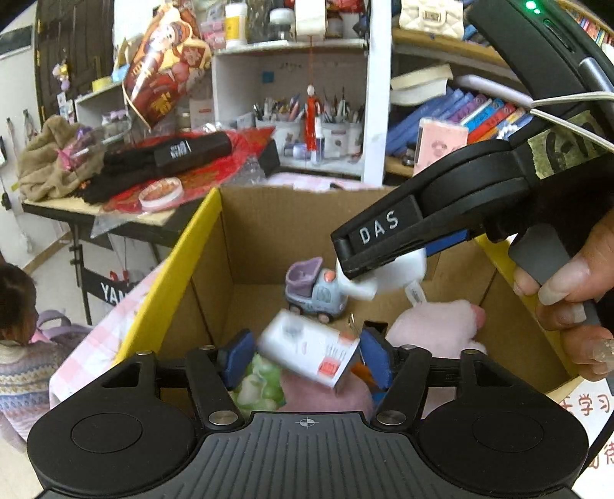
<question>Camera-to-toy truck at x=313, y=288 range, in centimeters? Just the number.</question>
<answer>26.2</answer>
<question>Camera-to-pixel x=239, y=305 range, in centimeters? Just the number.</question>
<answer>28.9</answer>
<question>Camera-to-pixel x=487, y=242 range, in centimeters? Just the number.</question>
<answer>20.3</answer>
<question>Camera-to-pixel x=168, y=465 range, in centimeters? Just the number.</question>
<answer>4.1</answer>
